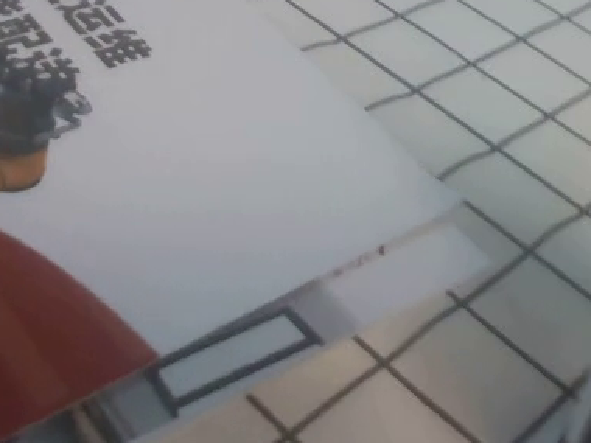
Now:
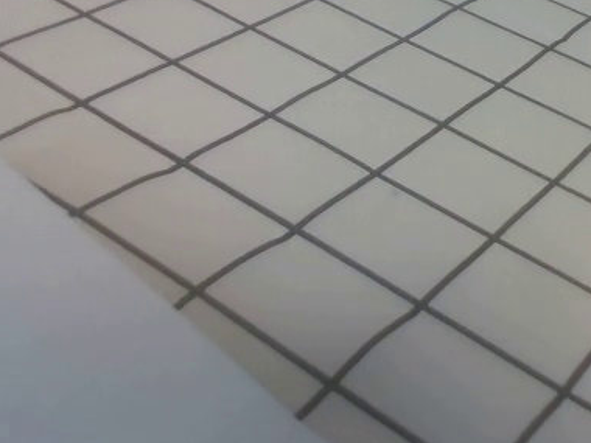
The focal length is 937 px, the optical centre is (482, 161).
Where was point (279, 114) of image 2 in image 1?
[407, 17]
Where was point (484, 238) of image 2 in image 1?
[542, 116]
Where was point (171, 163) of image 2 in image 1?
[336, 38]
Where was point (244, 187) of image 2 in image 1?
[384, 60]
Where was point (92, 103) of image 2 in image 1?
out of view
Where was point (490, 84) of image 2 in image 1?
[559, 18]
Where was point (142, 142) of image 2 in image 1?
[317, 22]
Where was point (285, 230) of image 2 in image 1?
[410, 91]
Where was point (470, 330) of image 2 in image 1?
[527, 168]
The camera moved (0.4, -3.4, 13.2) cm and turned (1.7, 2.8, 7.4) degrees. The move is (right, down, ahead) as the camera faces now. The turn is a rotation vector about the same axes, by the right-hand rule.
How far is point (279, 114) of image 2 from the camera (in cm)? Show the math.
Match in image 1: (407, 17)
Lens distortion: small
Without the rotation = (407, 17) rotated by (-1.7, -2.8, -7.4) degrees = (345, 58)
Shift in x = 345 - 279 = 66 px
Pixels from centre = 345 - 482 = -137 px
Depth = (focal length × move right - pixels from centre × move ahead) / shift = (937 × 0.4 - (-137) × 13.2) / 66 = (374.8 - (-1808.4)) / 66 = 2183.2 / 66 = 33.1 cm
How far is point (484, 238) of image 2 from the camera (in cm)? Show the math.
Match in image 1: (542, 116)
Lens distortion: small
Without the rotation = (542, 116) rotated by (-1.7, -2.8, -7.4) degrees = (492, 139)
Shift in y = 139 - 238 = -99 px
Pixels from centre = 139 - 161 = -22 px
Depth = (focal length × move down - pixels from centre × move ahead) / shift = (937 × (-3.4) - (-22) × 13.2) / (-99) = (-3185.8 - (-290.4)) / (-99) = -2895.4 / (-99) = 29.2 cm
